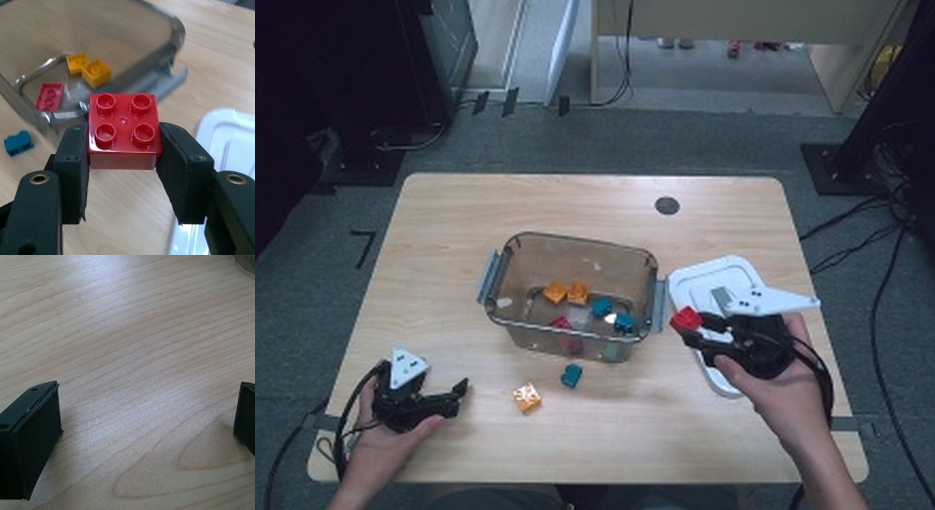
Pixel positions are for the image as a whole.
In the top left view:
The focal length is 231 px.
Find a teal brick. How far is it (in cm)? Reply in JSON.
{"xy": [18, 142], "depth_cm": 28.4}
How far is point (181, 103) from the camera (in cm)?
31.5
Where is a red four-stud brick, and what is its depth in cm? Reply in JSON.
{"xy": [124, 130], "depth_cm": 9.1}
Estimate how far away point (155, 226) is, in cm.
23.2
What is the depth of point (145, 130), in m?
0.09
